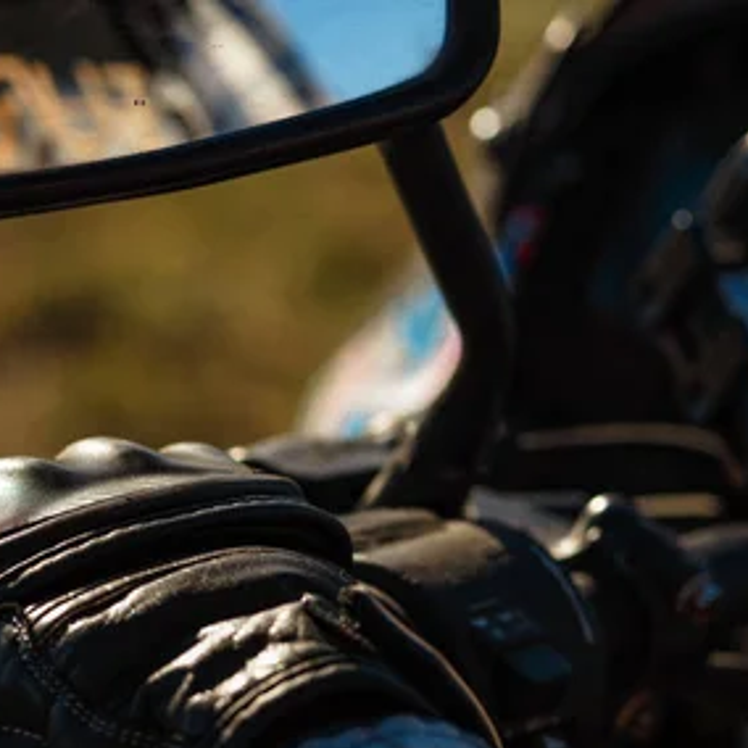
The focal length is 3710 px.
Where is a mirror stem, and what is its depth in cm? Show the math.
Position in the image: (478, 317)
Edges: (438, 125), (451, 514)
Apparent size = √((451 - 438)² + (514 - 125)²) = 389 px
Real size ≈ 9.4 cm
Depth = focal length × real size / apparent size = 3710 × 9.4 / 389 = 89.7 cm
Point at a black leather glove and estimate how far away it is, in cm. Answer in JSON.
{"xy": [114, 672], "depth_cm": 71.9}
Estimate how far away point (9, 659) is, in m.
0.730
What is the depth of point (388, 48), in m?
0.843
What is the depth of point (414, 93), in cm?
81.8
